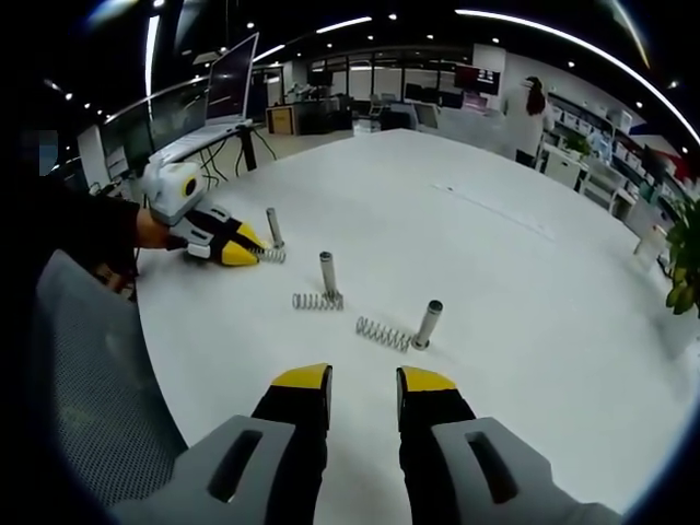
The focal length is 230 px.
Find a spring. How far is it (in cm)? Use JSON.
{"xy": [368, 328], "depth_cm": 21.4}
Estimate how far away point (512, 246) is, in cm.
31.3
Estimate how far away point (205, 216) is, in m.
0.266
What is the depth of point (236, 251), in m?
0.264
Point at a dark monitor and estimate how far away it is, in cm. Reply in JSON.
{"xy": [487, 86], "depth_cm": 197.9}
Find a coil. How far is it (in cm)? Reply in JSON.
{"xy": [270, 256], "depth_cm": 28.8}
